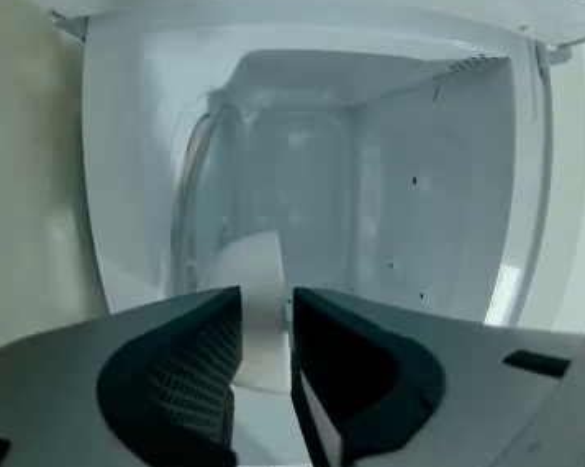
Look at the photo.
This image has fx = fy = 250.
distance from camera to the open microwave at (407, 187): 9 inches
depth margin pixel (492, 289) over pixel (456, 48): 2 inches
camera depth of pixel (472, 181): 5 inches
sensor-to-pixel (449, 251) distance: 7 inches
